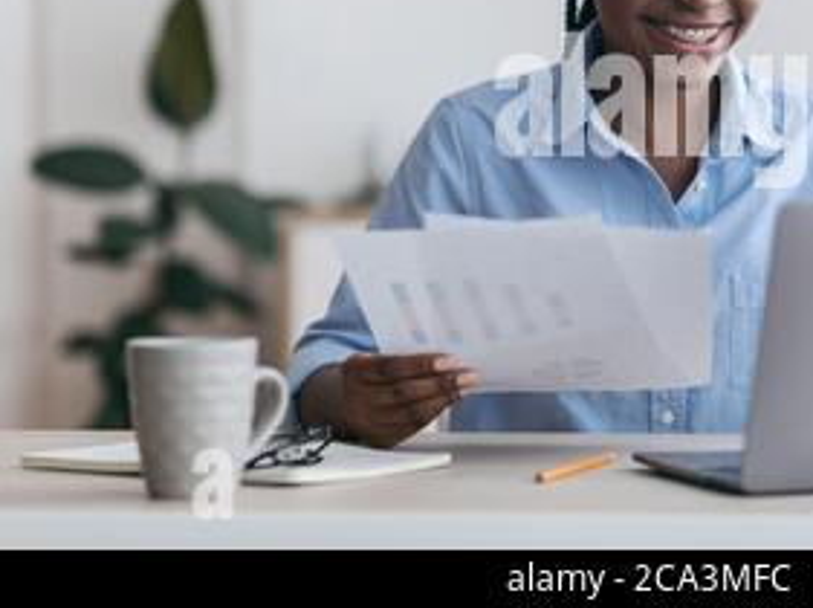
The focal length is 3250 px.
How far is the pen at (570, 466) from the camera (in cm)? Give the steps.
Edge pixels: (534, 478), (615, 456)
Actual size across the view: about 5.4 cm
Size in pixels = sqrt((615 - 534)^2 + (478 - 456)^2) = 84 px
Depth = focal length * actual size / size in pixels = 3250 * 5.4 / 84 = 208.9 cm
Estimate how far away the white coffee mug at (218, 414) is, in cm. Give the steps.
Edge pixels: (129, 405), (288, 405)
Actual size across the view: about 9.6 cm
Size in pixels = 288 - 129 = 159 px
Depth = focal length * actual size / size in pixels = 3250 * 9.6 / 159 = 196.2 cm
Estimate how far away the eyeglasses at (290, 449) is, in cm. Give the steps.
Edge pixels: (245, 464), (324, 457)
Actual size across the view: about 5.2 cm
Size in pixels = sqrt((324 - 245)^2 + (464 - 457)^2) = 79 px
Depth = focal length * actual size / size in pixels = 3250 * 5.2 / 79 = 213.9 cm
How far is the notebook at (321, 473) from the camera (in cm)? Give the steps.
Edge pixels: (21, 462), (450, 462)
Actual size across the view: about 27.6 cm
Size in pixels = 450 - 21 = 429 px
Depth = focal length * actual size / size in pixels = 3250 * 27.6 / 429 = 209.1 cm
